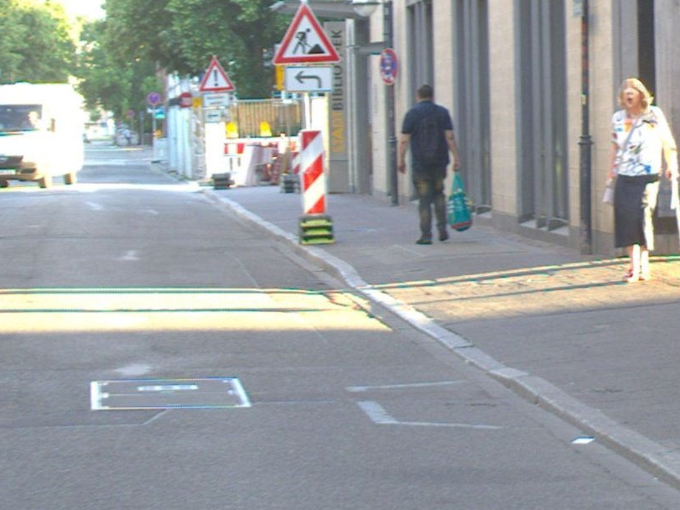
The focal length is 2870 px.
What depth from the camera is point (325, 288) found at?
26.9m

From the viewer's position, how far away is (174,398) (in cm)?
1625

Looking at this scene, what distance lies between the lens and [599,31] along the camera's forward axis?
29.6 metres

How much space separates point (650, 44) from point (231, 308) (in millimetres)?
5957

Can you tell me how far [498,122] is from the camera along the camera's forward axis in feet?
124

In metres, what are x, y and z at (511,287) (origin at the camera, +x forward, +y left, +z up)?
(24.95, -1.50, -0.28)

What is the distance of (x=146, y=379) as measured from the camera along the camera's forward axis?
1725 centimetres

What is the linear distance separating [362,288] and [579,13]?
6733 mm

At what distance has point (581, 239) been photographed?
102 feet

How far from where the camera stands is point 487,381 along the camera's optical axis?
17.2m

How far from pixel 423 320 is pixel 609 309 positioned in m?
1.66

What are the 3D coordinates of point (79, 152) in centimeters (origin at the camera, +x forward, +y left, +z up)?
(6840, 619, 242)

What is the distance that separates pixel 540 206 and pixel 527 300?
11.0 m

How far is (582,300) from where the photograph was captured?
885 inches

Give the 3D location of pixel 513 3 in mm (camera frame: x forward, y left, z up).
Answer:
(35797, -2172, 3120)

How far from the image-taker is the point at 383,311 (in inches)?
915
